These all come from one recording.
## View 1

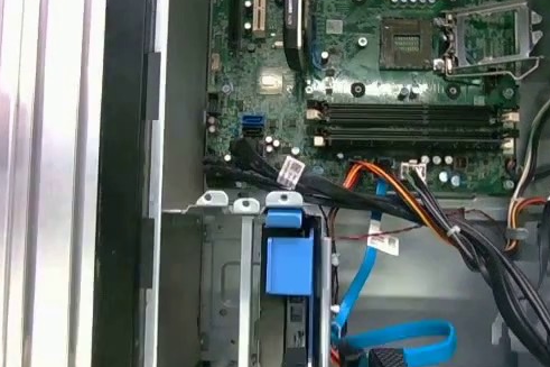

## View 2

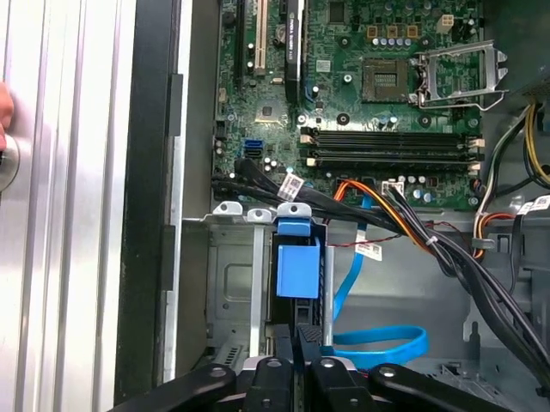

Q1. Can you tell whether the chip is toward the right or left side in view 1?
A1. right

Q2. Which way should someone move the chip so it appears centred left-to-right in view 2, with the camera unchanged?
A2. left

